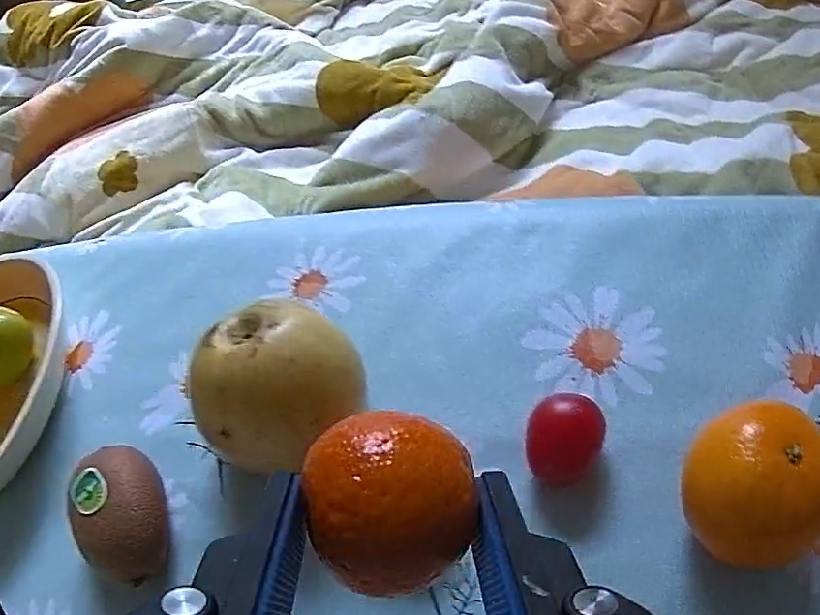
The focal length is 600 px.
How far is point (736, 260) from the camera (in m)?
0.248
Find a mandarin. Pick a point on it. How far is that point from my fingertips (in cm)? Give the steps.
Where the fingertips would meet: pixel (387, 505), depth ≈ 12.9 cm
Mandarin: pixel (387, 499), depth ≈ 10.1 cm
Ahead = object depth - fingertip depth = 10.1 - 12.9 = -2.8 cm
Right of the fingertips ≈ 0.0 cm
Down from the fingertips ≈ -0.9 cm
Total distance = √(ahead² + right² + down²) = √((-2.8)² + 0.0² + (-0.9)²) = 2.9 cm
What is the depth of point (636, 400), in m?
0.227
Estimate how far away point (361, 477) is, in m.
0.104
